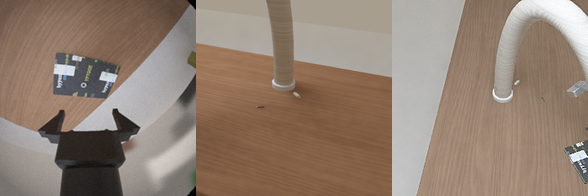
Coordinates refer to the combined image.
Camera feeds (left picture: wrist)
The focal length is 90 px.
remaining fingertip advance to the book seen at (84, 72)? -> 0.160 m
